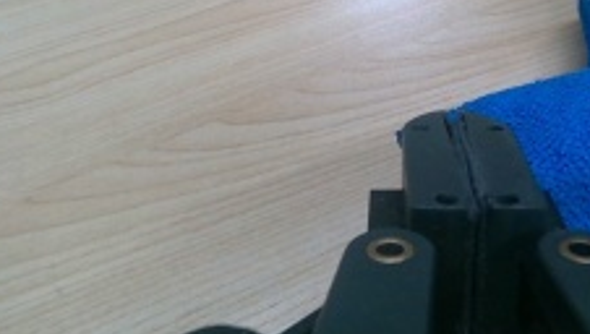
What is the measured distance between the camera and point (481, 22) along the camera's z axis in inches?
8.93

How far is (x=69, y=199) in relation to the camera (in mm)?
193

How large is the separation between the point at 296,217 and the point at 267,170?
21 mm

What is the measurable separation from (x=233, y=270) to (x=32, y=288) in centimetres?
5.5

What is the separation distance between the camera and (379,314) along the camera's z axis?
6.2cm

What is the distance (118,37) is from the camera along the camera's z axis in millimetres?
233

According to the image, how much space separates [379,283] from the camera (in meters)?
0.067

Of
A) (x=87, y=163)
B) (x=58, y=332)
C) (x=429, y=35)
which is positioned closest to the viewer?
(x=58, y=332)

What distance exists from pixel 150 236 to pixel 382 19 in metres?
0.123

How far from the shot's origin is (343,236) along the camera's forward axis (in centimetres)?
17.7

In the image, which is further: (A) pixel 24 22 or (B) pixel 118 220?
(A) pixel 24 22

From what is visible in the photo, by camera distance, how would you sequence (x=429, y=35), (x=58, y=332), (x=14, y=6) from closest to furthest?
(x=58, y=332), (x=429, y=35), (x=14, y=6)

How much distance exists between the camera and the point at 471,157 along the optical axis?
92 millimetres

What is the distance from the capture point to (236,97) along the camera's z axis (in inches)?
8.35

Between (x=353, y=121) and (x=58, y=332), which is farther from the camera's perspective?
(x=353, y=121)

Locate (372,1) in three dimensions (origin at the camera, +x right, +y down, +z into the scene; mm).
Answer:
(33, -71, 237)

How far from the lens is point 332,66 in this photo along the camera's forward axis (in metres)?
0.217

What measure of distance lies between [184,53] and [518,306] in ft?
0.579

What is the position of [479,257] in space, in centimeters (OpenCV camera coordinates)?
(2.7, 1.3, 8.0)

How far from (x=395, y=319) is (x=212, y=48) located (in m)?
0.183

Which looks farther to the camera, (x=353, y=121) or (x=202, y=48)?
(x=202, y=48)

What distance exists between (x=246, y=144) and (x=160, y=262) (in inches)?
1.86

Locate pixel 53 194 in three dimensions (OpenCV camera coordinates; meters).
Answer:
(-0.074, 0.008, 0.194)
